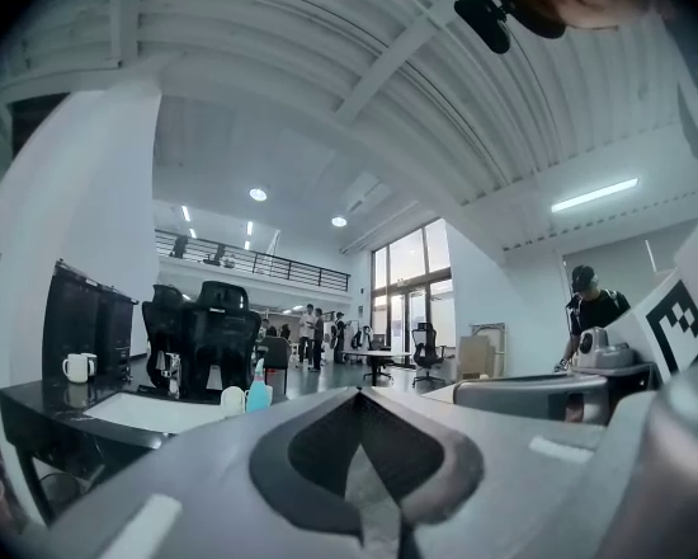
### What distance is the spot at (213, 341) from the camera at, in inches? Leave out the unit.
40.0

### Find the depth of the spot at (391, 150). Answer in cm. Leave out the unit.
149.6

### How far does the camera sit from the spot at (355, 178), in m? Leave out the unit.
5.046

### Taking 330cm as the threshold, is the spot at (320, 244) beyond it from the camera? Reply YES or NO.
YES

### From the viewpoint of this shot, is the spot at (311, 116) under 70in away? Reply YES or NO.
YES

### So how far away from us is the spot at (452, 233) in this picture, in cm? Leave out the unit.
432.5

